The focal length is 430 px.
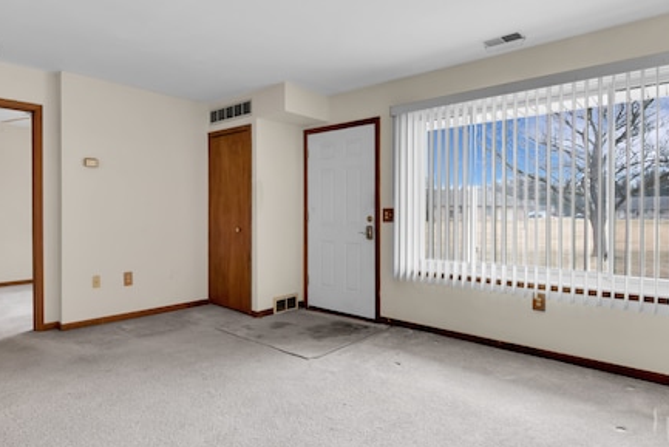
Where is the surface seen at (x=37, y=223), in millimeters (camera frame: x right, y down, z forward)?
(-2773, 1, 3773)

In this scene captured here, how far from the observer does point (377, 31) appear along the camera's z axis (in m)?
3.20

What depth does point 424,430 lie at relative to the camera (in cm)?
232

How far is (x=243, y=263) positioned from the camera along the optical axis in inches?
187

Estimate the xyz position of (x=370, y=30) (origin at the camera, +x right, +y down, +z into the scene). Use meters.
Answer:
(0.23, -1.38, 3.17)

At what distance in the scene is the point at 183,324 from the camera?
422 cm

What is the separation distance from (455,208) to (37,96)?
3.92m

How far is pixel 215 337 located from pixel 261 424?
5.50 ft

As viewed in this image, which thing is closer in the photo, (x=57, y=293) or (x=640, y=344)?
(x=640, y=344)

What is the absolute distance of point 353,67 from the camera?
3946 mm

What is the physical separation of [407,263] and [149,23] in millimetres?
2947

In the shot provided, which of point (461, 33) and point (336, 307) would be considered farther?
point (336, 307)

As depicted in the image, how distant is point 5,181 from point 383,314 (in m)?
5.79

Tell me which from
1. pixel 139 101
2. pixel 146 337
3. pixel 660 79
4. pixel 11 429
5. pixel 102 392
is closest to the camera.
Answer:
pixel 11 429

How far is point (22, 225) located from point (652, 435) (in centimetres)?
747

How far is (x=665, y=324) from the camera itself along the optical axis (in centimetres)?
310

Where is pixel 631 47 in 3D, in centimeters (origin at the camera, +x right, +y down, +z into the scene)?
(198, -119, 319)

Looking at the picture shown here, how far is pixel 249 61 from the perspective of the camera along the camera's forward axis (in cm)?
367

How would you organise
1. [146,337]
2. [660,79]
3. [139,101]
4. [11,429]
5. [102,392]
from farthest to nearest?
1. [139,101]
2. [146,337]
3. [660,79]
4. [102,392]
5. [11,429]

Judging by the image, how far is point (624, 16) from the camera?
121 inches

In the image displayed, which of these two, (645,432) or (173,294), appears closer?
(645,432)

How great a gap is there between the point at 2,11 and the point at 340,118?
310 cm

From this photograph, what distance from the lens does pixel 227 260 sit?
497 cm
